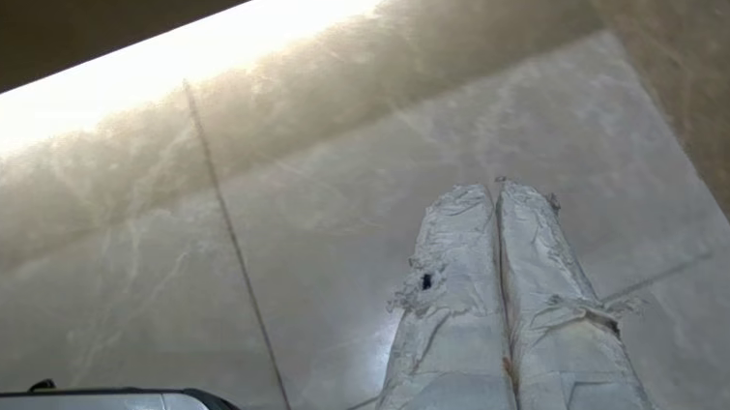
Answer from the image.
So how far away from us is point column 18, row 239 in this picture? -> 35.1 inches from the camera.
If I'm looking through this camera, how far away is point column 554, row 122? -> I'd estimate 32.5 inches.
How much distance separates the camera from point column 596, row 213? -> Its depth is about 30.1 inches.
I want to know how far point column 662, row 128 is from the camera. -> The depth is 31.3 inches.
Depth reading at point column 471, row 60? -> About 34.8 inches from the camera.
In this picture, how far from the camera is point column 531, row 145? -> 32.2 inches from the camera.
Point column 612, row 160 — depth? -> Around 31.1 inches.
